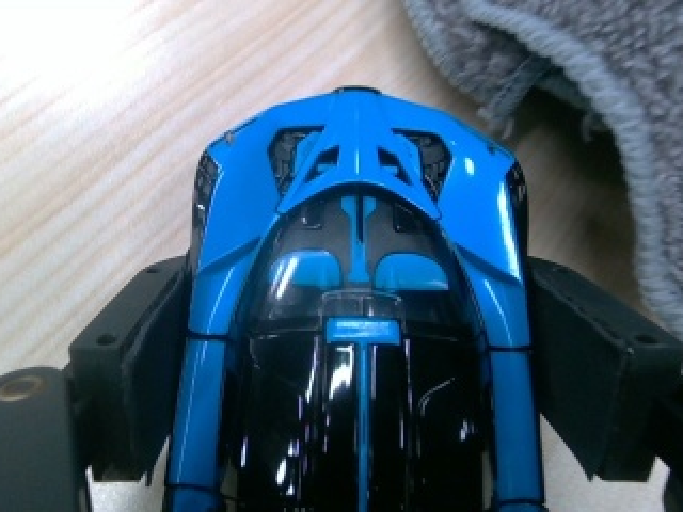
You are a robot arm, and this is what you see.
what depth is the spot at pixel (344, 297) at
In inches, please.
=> ~3.0 in
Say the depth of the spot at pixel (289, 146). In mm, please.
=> ~86 mm
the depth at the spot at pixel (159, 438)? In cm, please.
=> ~7.4 cm
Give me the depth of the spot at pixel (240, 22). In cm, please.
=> ~14.5 cm
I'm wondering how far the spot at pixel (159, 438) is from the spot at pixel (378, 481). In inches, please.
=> ~1.4 in
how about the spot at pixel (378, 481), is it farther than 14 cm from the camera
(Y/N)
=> N
